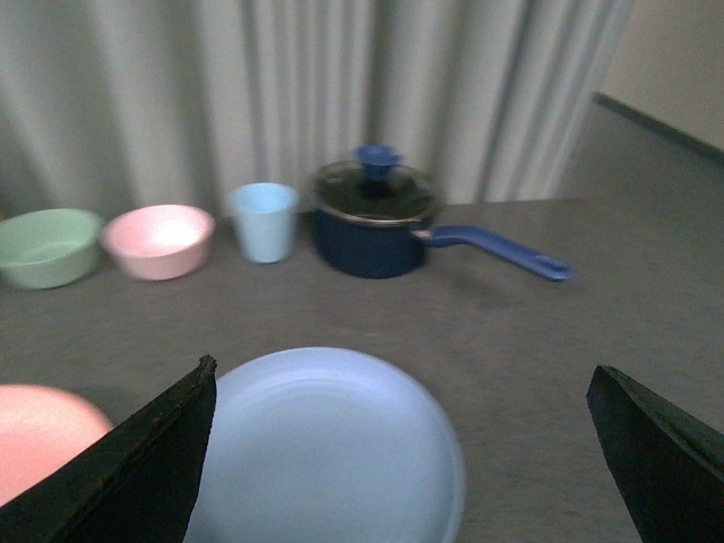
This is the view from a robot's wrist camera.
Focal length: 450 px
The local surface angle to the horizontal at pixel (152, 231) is 51°.
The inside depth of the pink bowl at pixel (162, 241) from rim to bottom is 38 mm.
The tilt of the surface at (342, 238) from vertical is 4°.
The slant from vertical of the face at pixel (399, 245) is 3°.
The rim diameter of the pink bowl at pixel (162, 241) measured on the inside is 111 mm.
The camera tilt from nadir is 53°.
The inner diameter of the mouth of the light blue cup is 74 mm.
